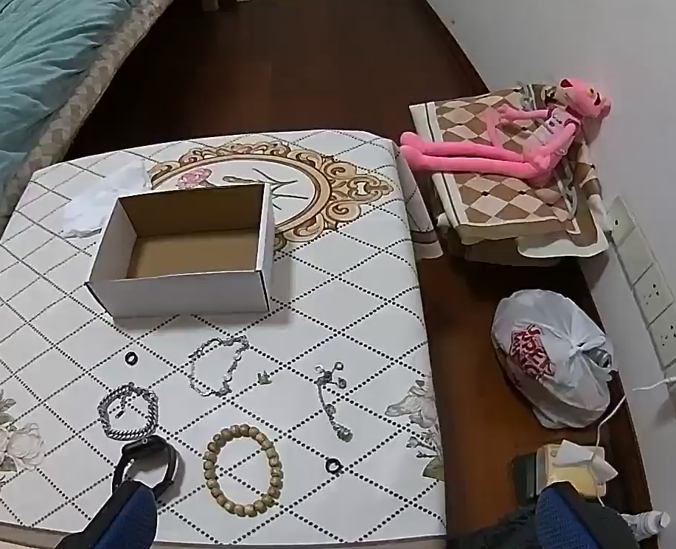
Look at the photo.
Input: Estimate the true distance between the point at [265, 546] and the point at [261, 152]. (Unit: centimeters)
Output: About 48.5 centimeters apart.
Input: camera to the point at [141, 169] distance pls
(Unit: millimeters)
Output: It's roughly 567 millimeters from the lens.
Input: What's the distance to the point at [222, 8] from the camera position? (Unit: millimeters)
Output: Approximately 2104 millimeters.
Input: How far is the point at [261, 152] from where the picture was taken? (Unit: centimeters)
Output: It's 60.6 centimeters away.
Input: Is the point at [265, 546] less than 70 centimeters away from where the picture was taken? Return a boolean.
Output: true
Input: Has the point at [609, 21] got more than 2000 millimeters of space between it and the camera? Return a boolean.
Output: false
